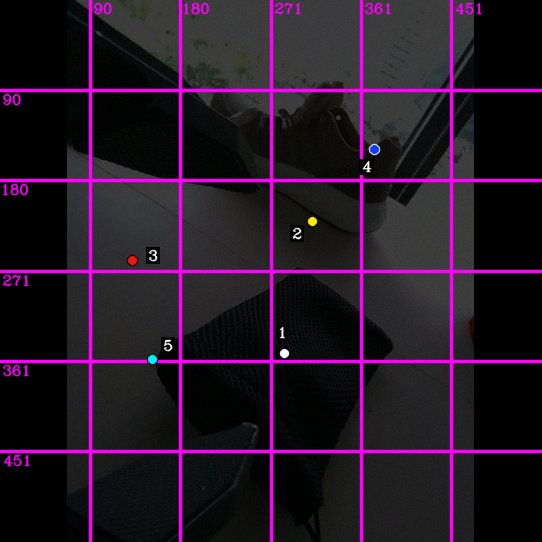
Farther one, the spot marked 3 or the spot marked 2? The spot marked 2
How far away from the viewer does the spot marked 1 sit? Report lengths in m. Roughly 0.170 m
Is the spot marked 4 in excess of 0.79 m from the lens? Nope
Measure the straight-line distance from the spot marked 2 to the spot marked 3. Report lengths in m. Roughly 0.212 m
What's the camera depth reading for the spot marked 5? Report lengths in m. Roughly 0.161 m
